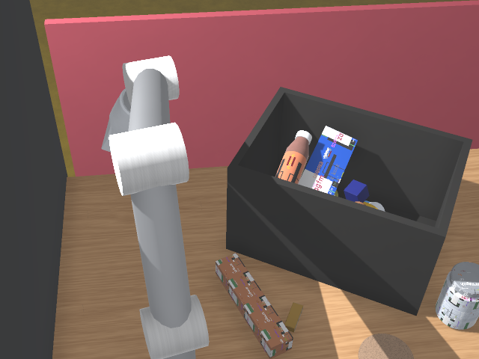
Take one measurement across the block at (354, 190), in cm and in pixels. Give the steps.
Real size ≈ 4.3 cm
Endpoints: (346, 187), (367, 196)
Size in the image = √((367 - 346)² + (196 - 187)²) = 23 px
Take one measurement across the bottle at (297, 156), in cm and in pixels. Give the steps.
Real size ≈ 4.2 cm
Endpoints: (285, 151), (306, 160)
Size in the image = √((306 - 285)² + (160 - 151)²) = 23 px
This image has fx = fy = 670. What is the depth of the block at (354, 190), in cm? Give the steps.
Distance = focal length × real size / size in the image = 670 × 4.3 / 23 = 125.3 cm
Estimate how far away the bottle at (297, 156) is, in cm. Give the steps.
Distance = focal length × real size / size in the image = 670 × 4.2 / 23 = 122.3 cm
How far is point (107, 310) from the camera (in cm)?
120.5
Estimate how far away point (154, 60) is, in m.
1.138
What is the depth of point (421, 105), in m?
1.713
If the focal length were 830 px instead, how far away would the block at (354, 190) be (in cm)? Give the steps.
Distance = focal length × real size / size in the image = 830 × 4.3 / 23 = 155.2 cm
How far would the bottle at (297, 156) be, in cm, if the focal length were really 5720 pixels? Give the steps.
Distance = focal length × real size / size in the image = 5720 × 4.2 / 23 = 1044.5 cm
